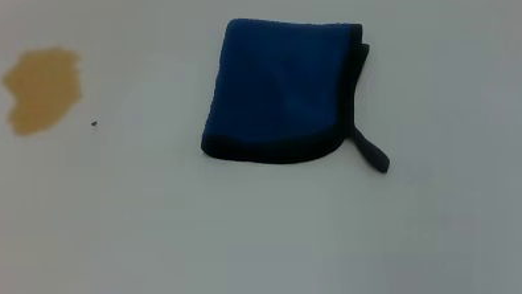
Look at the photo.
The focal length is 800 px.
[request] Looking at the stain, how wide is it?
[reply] About 5.1 cm.
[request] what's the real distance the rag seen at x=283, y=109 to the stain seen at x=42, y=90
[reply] About 18.5 cm.
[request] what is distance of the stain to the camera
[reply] About 60.8 cm.
